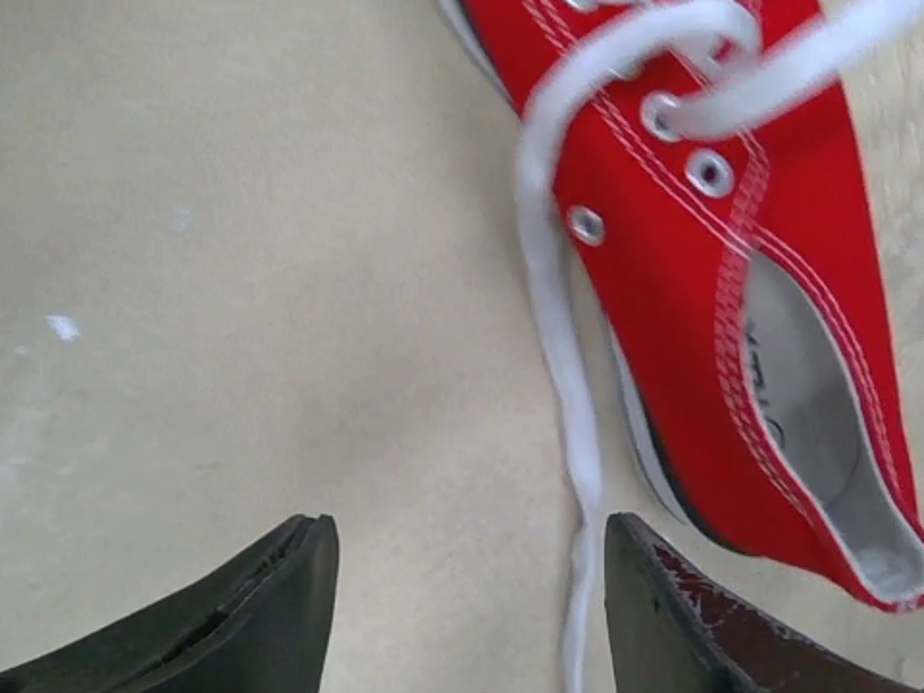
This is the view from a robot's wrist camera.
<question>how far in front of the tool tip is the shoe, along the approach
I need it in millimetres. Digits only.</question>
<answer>79</answer>
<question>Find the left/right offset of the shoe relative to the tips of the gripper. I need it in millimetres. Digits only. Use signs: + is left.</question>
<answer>-36</answer>
